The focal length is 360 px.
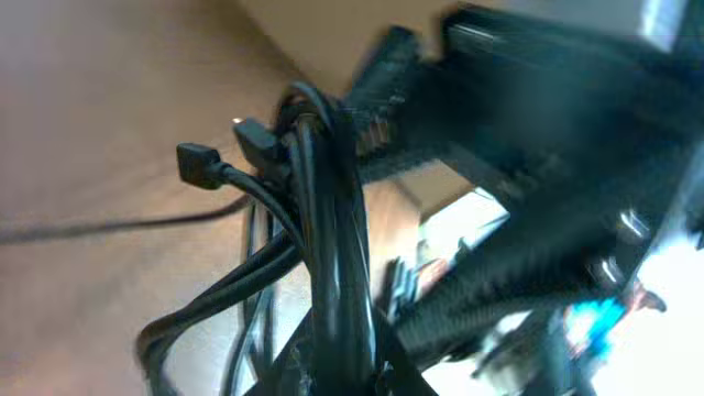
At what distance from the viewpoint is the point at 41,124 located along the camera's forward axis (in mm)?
325

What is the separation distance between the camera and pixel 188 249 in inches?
14.30

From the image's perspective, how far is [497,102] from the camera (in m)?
0.13

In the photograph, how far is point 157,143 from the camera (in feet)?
1.36

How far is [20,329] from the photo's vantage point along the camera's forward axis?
0.768ft

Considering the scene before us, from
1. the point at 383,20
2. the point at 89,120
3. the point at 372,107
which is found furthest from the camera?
the point at 383,20

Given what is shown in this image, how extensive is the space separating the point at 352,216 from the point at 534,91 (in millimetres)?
72

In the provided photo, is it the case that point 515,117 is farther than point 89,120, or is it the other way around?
point 89,120

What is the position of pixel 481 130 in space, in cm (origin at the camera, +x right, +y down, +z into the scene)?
(5.0, -2.7, 14.1)

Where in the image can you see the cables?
(329,220)

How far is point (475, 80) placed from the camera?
13.7cm

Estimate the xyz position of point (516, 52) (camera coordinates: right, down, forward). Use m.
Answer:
(0.054, -0.048, 0.117)

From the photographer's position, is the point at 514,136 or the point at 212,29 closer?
the point at 514,136

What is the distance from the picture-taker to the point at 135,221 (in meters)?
0.34

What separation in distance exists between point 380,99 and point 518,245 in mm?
82

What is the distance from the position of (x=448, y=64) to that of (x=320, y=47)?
0.84 m

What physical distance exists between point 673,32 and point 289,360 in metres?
0.15

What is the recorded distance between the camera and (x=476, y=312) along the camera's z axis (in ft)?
0.33
